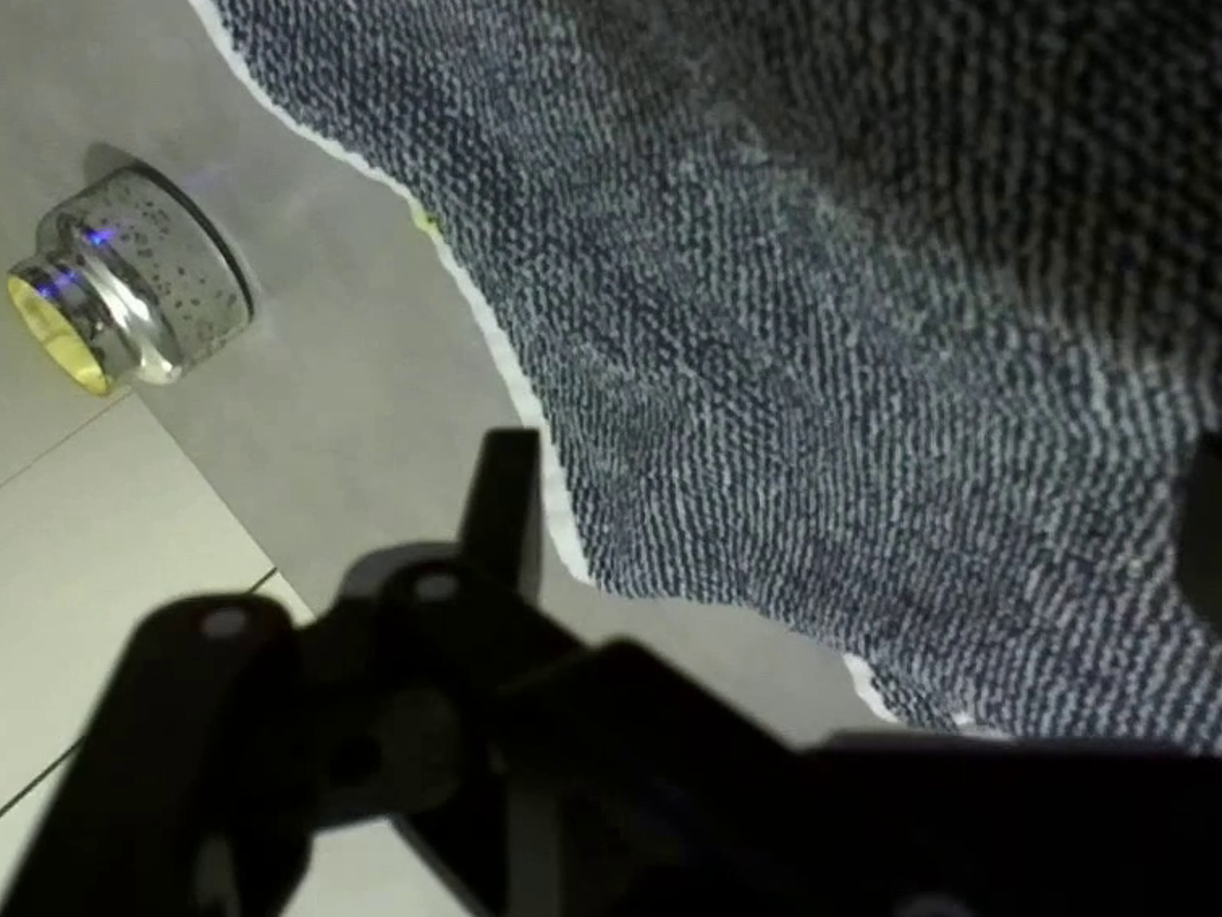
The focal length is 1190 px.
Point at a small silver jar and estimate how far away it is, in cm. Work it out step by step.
Pixel: (146, 269)
Edge pixels: (42, 347), (211, 224)
Apparent size = √((211 − 42)² + (347 − 224)²) = 209 px
Real size ≈ 8.3 cm
Distance from the camera = focal length × real size ÷ apparent size = 1190 × 8.3 ÷ 209 = 47.3 cm
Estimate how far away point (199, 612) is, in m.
0.106
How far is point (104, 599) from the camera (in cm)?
187.6
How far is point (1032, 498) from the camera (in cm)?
20.1
